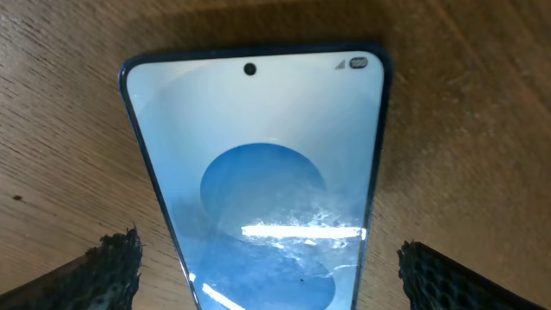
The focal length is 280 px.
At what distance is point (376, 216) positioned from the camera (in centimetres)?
11.7

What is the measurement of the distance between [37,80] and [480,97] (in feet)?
0.472

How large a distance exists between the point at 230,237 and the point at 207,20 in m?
0.079

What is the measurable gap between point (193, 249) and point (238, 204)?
1.31 inches

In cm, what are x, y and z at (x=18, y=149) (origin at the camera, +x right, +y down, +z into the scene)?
(-9.4, -0.2, 10.2)

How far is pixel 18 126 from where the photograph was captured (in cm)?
9.7

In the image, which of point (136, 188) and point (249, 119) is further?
point (136, 188)

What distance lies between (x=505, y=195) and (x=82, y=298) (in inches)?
5.92

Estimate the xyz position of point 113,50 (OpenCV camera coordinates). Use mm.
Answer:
(-49, -32, 85)

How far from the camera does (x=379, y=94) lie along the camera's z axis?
83 mm

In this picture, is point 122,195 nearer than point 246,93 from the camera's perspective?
No

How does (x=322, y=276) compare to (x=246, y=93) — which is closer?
(x=246, y=93)

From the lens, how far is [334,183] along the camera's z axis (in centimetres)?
9.9

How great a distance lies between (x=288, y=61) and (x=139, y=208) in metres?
0.085

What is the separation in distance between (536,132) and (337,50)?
8.0cm

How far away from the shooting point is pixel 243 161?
0.312 feet

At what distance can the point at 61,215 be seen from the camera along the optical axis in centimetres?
11.8

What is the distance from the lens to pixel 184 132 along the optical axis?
0.090m

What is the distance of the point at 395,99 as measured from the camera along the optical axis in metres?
0.092

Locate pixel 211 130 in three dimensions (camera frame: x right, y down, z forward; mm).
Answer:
(-20, -8, 89)

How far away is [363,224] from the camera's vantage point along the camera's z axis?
4.30 inches
